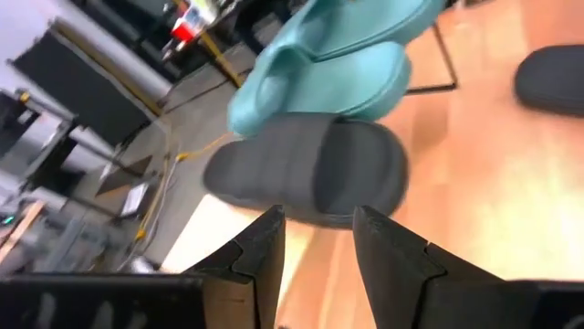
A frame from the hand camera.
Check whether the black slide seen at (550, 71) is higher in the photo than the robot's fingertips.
Yes.
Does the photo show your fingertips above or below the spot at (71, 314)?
The fingertips appear above the spot at (71, 314) in the photo.
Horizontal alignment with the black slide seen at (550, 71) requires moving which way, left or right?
Right, as far as I can tell.
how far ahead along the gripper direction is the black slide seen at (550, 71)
0.234 m or so.
